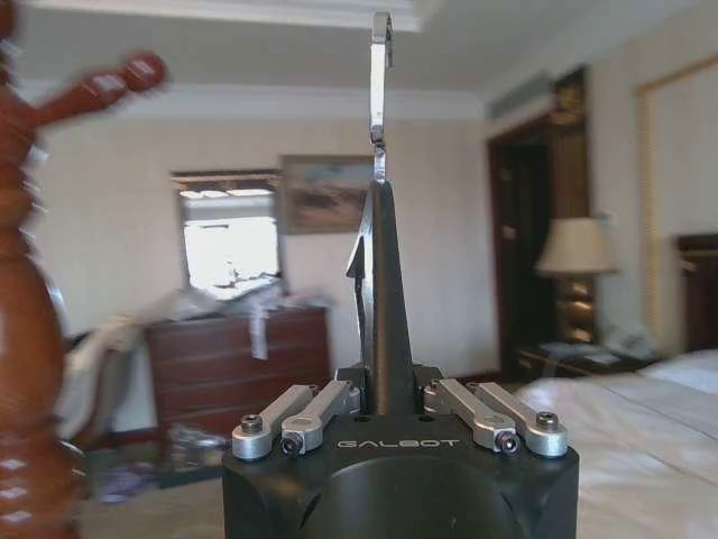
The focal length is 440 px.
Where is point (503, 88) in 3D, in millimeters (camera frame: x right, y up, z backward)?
(1144, 1501, -3529)

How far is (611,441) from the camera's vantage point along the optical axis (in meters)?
1.322

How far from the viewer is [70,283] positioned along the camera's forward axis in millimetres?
3041

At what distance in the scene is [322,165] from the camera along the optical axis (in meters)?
3.494

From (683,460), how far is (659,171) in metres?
1.717

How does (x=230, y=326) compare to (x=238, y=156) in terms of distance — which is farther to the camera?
(x=238, y=156)

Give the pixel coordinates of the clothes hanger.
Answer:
(377,99)

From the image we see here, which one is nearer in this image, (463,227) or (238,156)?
(238,156)

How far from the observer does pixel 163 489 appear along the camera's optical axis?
2.463 m

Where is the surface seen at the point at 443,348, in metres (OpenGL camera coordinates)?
(0.722, -0.637, -3.845)

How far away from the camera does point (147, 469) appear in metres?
2.550

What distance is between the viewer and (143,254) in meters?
3.164

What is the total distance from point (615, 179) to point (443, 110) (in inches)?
65.66

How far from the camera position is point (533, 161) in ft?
12.239

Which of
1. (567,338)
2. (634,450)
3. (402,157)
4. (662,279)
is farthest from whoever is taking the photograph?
(402,157)

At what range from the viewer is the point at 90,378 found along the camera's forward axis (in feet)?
7.914

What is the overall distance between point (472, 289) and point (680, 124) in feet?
6.654

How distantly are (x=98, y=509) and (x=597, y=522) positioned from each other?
7.945 ft
